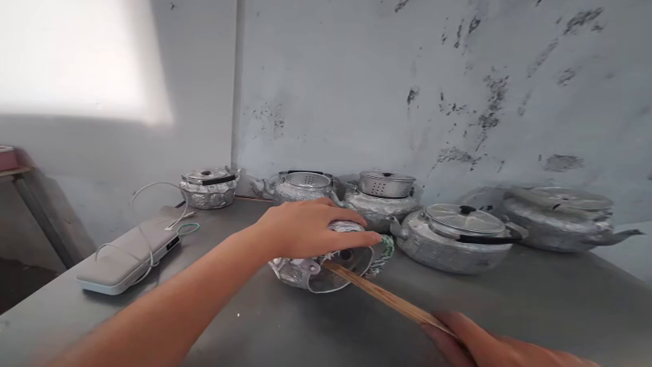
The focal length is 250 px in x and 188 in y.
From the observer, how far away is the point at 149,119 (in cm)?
61.1

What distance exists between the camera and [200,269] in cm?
19.5

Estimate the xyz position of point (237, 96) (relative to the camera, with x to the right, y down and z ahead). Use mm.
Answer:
(-203, -267, 572)

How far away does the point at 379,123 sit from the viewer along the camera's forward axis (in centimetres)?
60.6

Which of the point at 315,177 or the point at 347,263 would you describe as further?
the point at 315,177

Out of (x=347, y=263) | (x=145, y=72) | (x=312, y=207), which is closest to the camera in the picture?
(x=312, y=207)

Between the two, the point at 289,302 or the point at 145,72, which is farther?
the point at 145,72

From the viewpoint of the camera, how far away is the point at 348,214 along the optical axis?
0.331 metres

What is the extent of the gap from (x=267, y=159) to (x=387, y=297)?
1.648 ft

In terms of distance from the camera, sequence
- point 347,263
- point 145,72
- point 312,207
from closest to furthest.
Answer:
point 312,207
point 347,263
point 145,72

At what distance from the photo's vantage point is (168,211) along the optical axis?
0.518 m

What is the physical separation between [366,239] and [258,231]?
112 mm

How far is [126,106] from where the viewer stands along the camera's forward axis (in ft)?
1.950

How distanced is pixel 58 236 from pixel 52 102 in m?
0.881

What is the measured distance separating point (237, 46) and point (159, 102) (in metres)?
0.266

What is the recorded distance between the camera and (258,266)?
221 millimetres

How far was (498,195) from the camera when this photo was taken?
690 millimetres

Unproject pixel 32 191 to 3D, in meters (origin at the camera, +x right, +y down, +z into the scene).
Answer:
(-1.210, 0.030, 0.766)

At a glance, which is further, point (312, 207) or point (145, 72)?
point (145, 72)

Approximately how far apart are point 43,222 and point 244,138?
3.636ft

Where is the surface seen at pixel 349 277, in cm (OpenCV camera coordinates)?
(2.9, 15.4, 31.7)

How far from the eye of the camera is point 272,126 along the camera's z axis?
615mm

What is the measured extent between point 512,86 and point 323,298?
59.1cm
